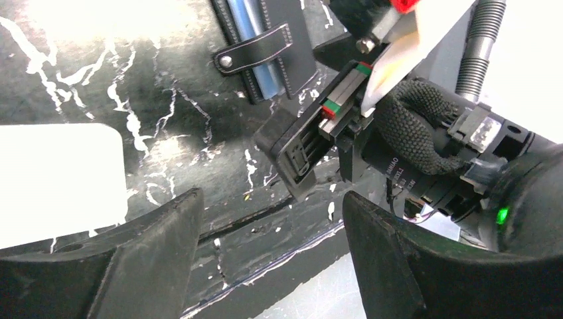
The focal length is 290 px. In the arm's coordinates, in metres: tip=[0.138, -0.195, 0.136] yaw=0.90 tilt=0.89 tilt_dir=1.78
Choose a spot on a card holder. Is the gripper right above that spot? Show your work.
Card holder: pixel (280, 46)
Spot straight below the gripper: (182, 155)
Offset right in the picture ~ 0.086 m
Offset up in the picture ~ 0.093 m
Picture right, in the arm's axes = (cos(yaw), sin(yaw)) = (cos(0.90), sin(0.90)) = (0.622, 0.783)
Picture up, in the arm's axes = (-sin(yaw), cos(yaw)) = (-0.783, 0.622)
Move = offset right * picture right + offset up * picture up = 0.086 * (0.622, 0.783) + 0.093 * (-0.783, 0.622) = (-0.019, 0.125) m
Target = tip + move = (0.138, -0.195) + (-0.019, 0.125) = (0.119, -0.070) m
Length of the move = sqrt((-0.019)**2 + 0.125**2) = 0.126 m
Lined up (within 0.02 m)? 0.126 >= 0.02, so no
